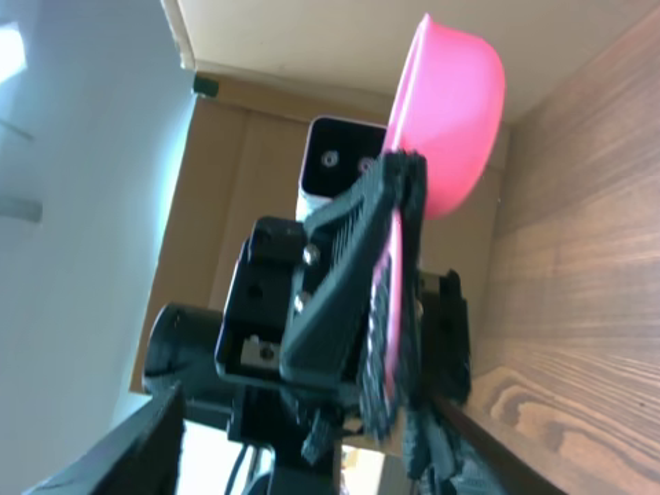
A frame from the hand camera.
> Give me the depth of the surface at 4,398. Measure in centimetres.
about 221.2 centimetres
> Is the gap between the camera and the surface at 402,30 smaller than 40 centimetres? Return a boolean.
false
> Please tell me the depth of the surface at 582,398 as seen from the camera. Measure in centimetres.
about 63.2 centimetres
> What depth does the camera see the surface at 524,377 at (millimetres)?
about 784 millimetres
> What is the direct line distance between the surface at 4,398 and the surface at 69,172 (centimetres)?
about 123.5 centimetres
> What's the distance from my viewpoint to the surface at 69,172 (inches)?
about 90.7 inches
